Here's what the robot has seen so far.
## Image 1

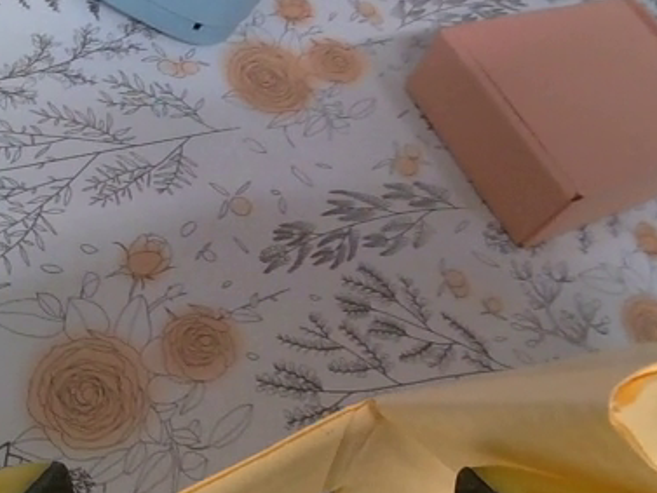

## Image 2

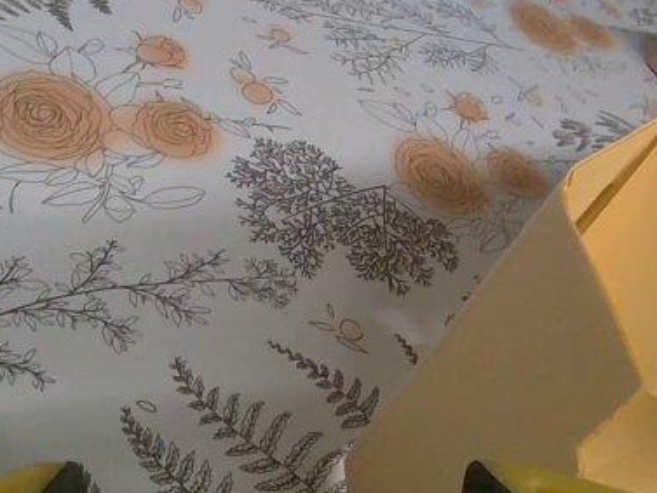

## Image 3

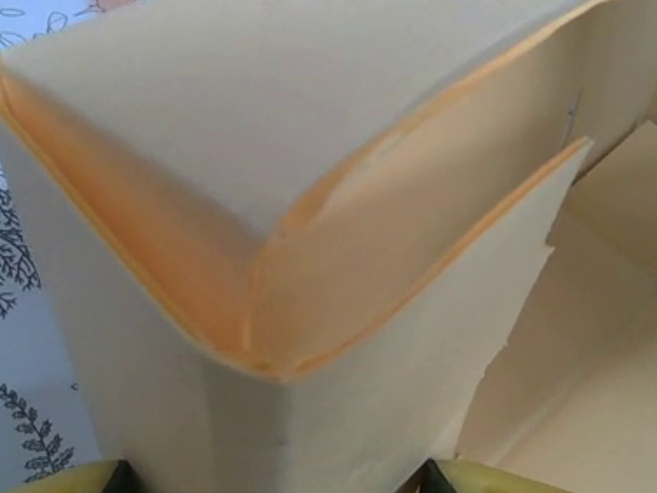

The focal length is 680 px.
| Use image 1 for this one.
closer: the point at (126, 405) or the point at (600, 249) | point at (126, 405) |
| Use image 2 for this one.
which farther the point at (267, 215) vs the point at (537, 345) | point at (267, 215) |
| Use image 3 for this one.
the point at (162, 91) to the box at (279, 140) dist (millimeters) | 14 |
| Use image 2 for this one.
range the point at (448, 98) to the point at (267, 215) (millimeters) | 128 |
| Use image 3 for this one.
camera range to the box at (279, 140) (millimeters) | 57 |
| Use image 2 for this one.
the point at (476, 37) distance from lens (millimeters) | 355 |
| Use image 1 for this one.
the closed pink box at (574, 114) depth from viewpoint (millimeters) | 326 |
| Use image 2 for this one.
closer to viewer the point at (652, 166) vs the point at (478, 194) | point at (652, 166) |
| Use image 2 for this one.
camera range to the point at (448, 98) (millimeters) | 310 |
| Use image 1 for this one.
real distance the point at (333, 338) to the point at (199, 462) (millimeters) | 72 |
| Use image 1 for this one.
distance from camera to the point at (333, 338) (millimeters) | 265 |
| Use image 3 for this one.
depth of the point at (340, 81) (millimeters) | 63 |
